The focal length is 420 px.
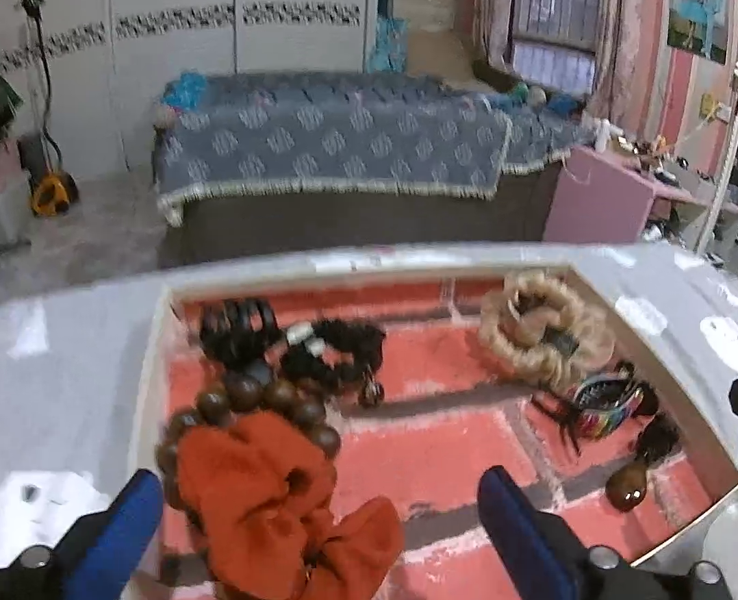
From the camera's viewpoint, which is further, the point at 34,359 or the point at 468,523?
the point at 34,359

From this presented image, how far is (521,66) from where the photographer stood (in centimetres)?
299.2

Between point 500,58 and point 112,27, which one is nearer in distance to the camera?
point 112,27

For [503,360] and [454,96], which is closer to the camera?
[503,360]

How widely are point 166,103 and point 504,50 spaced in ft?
8.52

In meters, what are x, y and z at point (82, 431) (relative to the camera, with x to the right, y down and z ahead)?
(-0.163, 0.072, 0.192)

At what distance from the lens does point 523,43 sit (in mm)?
2888

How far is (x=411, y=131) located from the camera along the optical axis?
1.45m

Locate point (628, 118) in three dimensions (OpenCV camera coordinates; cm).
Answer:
(155.3, -110.8, 198.6)

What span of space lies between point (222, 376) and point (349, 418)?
82 millimetres

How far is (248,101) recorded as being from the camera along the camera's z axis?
2.29m

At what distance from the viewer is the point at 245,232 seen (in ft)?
4.71

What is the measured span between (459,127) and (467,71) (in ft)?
7.71

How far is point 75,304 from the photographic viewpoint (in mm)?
286

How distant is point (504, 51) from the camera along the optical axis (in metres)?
2.92

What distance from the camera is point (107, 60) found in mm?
2303

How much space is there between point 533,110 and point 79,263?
2.90m
